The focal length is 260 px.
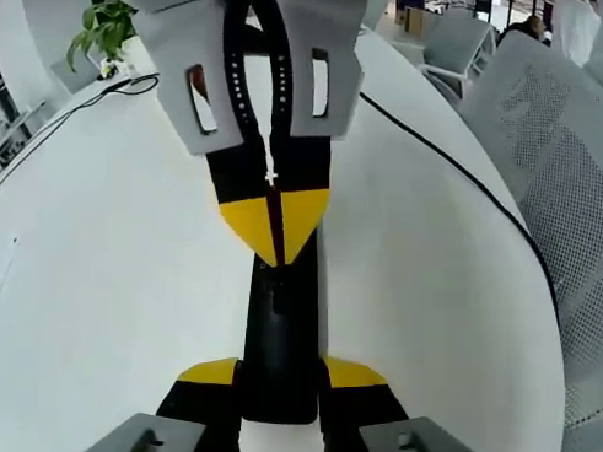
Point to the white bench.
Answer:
(62, 321)

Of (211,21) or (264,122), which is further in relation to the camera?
(264,122)

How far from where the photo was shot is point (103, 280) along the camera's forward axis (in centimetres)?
16.0

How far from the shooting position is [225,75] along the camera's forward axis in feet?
0.314

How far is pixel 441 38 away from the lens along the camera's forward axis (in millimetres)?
1016

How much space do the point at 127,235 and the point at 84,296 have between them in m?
0.067

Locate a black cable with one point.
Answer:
(446, 155)

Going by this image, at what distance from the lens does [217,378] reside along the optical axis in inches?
3.32

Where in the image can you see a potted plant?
(101, 32)

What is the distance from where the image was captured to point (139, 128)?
12.30 inches

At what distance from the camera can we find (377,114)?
0.898 feet

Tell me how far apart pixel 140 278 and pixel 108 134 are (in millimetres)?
320

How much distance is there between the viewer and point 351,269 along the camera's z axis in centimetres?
15.8

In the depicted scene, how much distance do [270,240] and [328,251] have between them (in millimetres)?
38

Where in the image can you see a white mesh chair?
[577,198]

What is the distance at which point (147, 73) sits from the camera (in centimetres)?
50.7

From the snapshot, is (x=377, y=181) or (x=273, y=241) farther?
(x=377, y=181)

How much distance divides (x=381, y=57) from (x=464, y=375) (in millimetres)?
538

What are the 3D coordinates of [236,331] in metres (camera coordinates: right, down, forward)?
(-0.037, 0.061, 0.138)

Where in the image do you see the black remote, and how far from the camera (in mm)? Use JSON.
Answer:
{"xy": [280, 339], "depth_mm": 131}

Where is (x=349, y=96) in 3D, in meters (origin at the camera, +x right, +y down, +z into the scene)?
(0.023, -0.059, 0.108)

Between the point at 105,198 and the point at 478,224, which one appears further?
the point at 105,198
